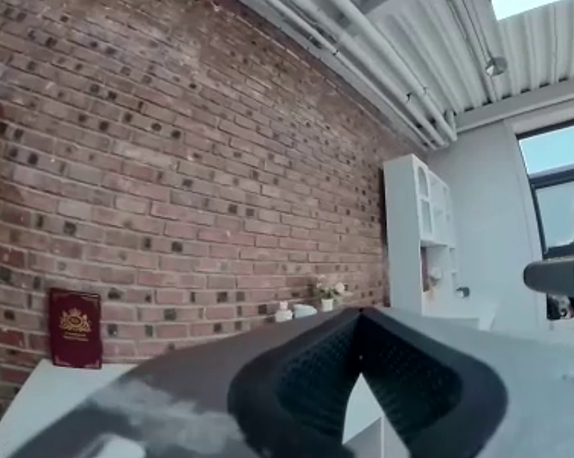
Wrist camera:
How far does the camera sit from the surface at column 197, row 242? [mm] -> 884mm.
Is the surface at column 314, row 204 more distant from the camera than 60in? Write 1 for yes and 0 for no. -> 0
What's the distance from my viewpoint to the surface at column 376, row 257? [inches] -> 60.2in.
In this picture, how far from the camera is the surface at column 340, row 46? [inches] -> 48.6in.
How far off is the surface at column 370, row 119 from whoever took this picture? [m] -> 1.690m.
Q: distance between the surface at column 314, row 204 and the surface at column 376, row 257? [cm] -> 65.4cm.
